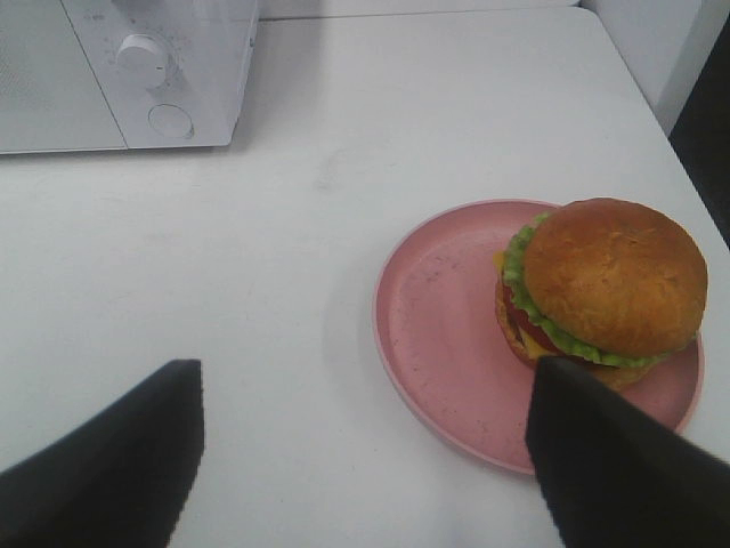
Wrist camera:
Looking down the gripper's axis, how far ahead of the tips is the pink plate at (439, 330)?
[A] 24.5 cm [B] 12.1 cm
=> [A] 24.5 cm
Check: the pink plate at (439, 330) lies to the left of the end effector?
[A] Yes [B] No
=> [B] No
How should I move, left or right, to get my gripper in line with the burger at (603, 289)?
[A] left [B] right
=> [B] right
